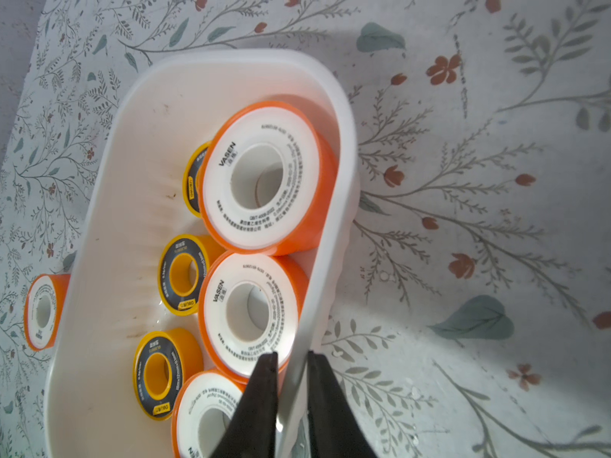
Prompt: Camera-to-point at x=12, y=173 range, in millimeters?
Response: Depth: 379 mm.

Prompt: Of the two, the point at x=529, y=29 and the point at x=134, y=19, which is closest to the camera?
Response: Closer: the point at x=529, y=29

Prompt: Which is more close to camera, the point at x=164, y=44 or the point at x=505, y=265?
Response: the point at x=505, y=265

